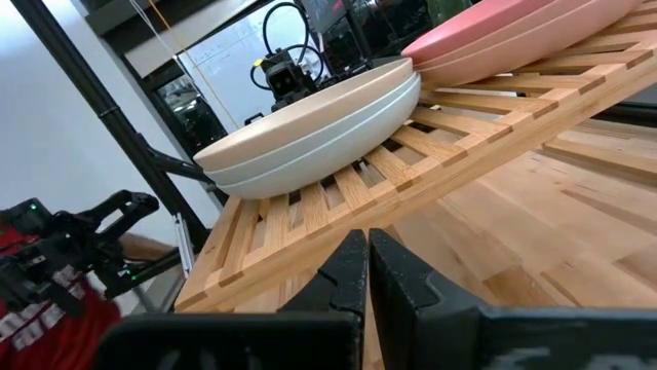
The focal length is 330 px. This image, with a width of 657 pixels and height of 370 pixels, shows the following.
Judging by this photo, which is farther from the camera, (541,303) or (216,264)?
(541,303)

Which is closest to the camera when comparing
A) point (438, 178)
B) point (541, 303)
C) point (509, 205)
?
point (438, 178)

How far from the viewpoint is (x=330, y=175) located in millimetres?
231

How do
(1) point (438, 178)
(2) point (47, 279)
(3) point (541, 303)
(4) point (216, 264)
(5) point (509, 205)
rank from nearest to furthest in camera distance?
1. (1) point (438, 178)
2. (4) point (216, 264)
3. (3) point (541, 303)
4. (5) point (509, 205)
5. (2) point (47, 279)

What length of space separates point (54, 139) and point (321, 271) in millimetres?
2738

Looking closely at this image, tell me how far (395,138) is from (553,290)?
18.2 cm

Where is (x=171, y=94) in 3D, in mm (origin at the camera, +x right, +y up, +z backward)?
(-1716, 972, -3499)

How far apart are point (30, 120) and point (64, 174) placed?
36.2 cm

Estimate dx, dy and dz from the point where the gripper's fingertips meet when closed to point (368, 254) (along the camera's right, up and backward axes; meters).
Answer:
(-0.002, 0.001, 0.023)

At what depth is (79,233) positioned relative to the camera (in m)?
0.74

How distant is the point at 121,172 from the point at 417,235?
265.7cm

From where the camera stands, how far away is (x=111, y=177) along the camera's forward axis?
7.826ft

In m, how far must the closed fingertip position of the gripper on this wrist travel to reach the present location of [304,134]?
0.11

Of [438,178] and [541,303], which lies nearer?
[438,178]

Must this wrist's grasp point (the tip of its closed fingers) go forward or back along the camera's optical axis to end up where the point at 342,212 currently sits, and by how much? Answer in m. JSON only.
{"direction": "forward", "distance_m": 0.074}

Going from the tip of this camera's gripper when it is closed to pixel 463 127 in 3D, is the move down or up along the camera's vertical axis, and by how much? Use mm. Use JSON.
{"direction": "up", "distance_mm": 54}

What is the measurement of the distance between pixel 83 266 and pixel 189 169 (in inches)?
13.28

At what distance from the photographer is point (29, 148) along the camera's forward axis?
6.498 ft

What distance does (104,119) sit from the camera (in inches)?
26.27

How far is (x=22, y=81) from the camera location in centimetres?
204.1

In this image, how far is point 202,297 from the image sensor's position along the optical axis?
0.600 feet

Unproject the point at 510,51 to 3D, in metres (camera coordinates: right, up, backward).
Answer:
(0.118, 0.090, -0.222)

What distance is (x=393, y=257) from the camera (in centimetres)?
8.2

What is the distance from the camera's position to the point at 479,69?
0.24m

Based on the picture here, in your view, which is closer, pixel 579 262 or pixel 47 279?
pixel 579 262

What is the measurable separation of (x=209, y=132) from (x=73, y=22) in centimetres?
145.5

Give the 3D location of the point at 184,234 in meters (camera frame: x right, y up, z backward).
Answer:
(-0.338, -0.108, -0.748)
